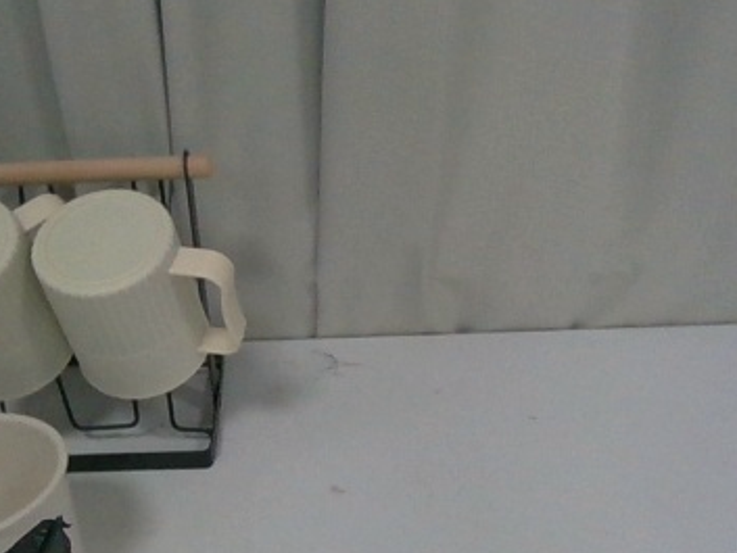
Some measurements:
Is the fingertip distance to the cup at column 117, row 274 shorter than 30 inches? Yes.
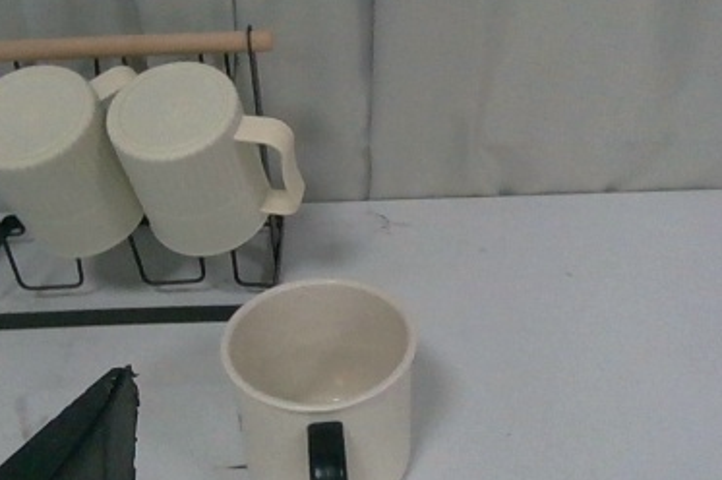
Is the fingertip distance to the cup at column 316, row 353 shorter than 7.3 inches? No.
